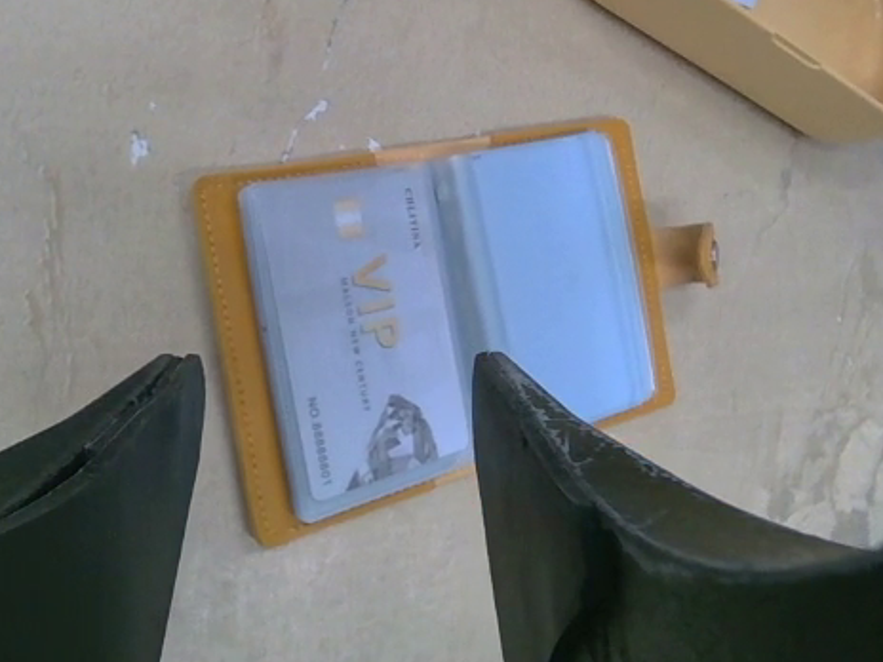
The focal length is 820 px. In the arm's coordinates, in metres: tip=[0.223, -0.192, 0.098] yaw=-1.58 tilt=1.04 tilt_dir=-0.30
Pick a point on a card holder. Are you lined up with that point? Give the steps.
Card holder: at (518, 198)
Spot straight below the gripper: (209, 364)
Gap right in the image: about 0.095 m
Gap up in the image: about 0.053 m
Image right, in the arm's axes = (cos(yaw), sin(yaw)) = (cos(-1.58), sin(-1.58)) = (-0.009, -1.000)
Image up, in the arm's axes = (-sin(yaw), cos(yaw)) = (1.000, -0.009)
Move = gap right * image right + gap up * image up = 0.095 * (-0.009, -1.000) + 0.053 * (1.000, -0.009) = (0.052, -0.095) m
New position = tip + move = (0.223, -0.192) + (0.052, -0.095) = (0.275, -0.287) m
Distance to move = sqrt(0.052^2 + (-0.095)^2) = 0.108 m
Lined up (within 0.02 m)? 0.108 >= 0.02, so no
